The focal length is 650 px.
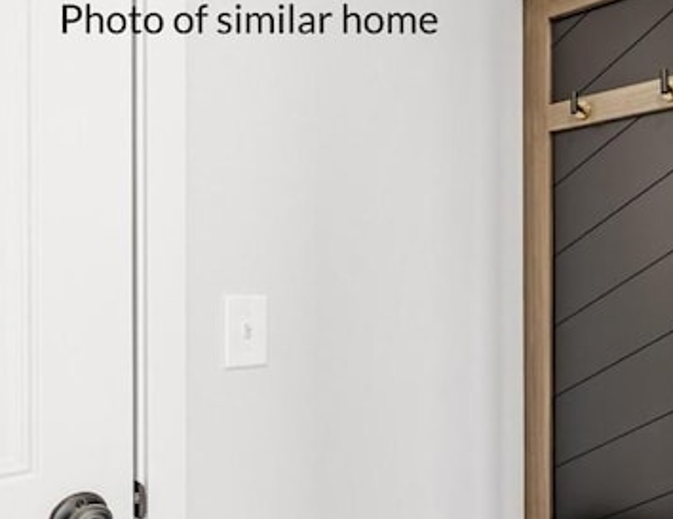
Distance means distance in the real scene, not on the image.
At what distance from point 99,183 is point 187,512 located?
49 cm

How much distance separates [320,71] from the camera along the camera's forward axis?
4.01ft

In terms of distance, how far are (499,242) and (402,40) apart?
1.86ft

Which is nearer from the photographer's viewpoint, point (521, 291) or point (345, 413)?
point (345, 413)

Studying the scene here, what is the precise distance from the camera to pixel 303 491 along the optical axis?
3.77 ft

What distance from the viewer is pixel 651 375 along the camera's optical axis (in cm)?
150

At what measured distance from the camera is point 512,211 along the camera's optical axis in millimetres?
1726

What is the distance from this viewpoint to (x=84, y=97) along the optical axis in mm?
920

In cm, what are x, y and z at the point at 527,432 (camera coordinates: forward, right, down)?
(171, 53, 48)

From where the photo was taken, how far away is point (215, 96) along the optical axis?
106 centimetres

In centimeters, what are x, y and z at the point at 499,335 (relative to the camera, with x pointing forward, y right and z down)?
(165, 43, 20)

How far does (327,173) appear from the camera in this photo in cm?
123

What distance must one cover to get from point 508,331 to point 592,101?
0.63 metres

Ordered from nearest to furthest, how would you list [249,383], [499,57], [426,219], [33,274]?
[33,274], [249,383], [426,219], [499,57]

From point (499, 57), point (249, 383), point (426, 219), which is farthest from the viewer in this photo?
point (499, 57)

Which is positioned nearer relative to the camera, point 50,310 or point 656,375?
point 50,310

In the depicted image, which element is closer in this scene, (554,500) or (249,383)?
(249,383)

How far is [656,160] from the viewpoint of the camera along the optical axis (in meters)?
1.52

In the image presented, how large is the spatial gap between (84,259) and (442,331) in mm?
820

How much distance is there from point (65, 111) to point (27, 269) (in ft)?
0.69

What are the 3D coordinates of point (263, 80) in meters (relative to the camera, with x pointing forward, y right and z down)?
(1.13, -0.12, -0.29)

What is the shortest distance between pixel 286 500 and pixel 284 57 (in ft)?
2.51

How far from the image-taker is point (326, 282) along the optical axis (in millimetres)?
1208
